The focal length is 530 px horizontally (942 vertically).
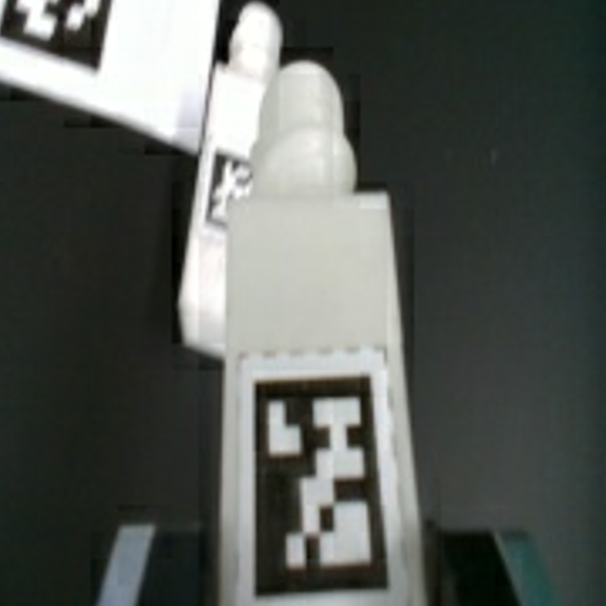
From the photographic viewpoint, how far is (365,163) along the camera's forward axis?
25.7cm

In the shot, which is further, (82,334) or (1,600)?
(82,334)

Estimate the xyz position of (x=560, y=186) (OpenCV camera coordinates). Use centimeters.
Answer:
(12.8, -3.3, 27.0)

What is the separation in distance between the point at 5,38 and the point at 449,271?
216 millimetres

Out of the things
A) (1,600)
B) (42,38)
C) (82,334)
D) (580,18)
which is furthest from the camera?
(580,18)

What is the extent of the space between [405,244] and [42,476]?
167 mm

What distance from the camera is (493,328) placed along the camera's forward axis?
0.251 metres

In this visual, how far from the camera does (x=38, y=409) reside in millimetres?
214

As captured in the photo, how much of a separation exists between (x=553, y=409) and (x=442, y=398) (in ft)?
0.171

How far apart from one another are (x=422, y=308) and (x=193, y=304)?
4.22 inches

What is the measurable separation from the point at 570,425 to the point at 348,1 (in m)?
0.156

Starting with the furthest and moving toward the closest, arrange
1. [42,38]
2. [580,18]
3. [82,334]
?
[580,18], [42,38], [82,334]

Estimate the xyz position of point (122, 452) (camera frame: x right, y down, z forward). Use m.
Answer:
(-0.074, 0.035, 0.216)

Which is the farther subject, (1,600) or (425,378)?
(425,378)

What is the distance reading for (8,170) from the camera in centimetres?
23.0

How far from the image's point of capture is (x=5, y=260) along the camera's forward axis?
0.223 m

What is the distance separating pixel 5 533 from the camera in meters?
0.205

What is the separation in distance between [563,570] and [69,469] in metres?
0.209

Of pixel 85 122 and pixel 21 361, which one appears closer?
pixel 21 361

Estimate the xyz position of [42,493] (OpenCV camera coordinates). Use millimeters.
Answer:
(-103, 42, 209)

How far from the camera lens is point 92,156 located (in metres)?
0.237

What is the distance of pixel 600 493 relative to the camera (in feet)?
0.801

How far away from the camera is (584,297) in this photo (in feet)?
0.857
